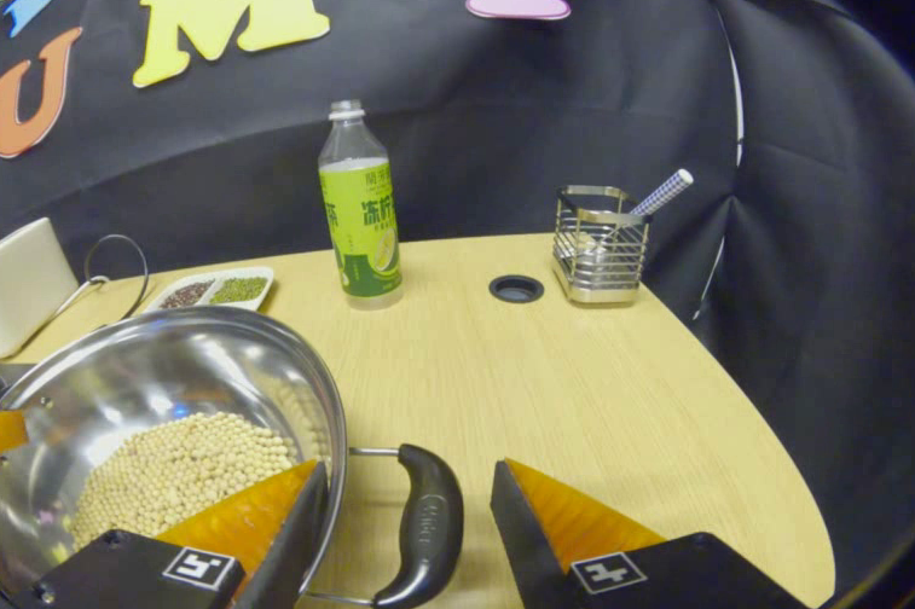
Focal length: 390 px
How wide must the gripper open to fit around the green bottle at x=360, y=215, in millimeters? 60 mm.
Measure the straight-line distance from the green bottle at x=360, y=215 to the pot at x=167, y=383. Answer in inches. 9 in.
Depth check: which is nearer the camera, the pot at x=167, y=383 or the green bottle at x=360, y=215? The pot.
